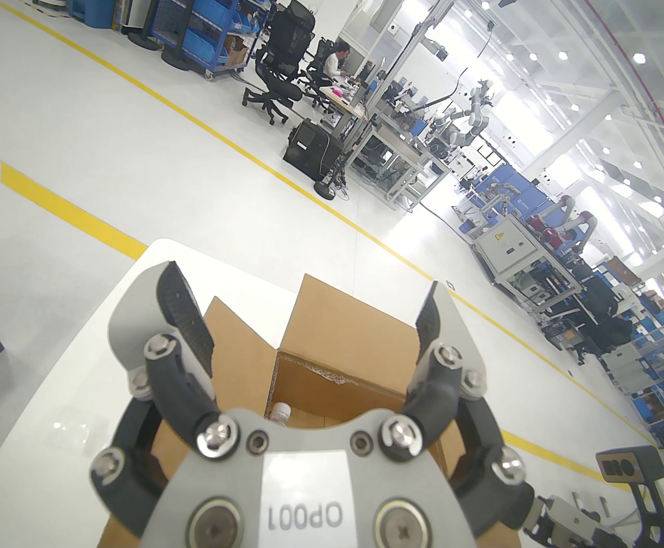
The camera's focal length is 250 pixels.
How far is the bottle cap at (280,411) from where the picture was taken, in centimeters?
The camera is 40.0 centimeters from the bottle cap at (280,411).
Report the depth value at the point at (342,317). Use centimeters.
About 39.5 centimeters from the camera.
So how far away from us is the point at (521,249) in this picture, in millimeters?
3840 millimeters from the camera.
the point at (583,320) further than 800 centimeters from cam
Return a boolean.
False
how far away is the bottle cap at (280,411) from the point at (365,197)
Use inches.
Roughly 131.3 inches.
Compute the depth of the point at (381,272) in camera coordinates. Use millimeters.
Approximately 2371 millimeters.
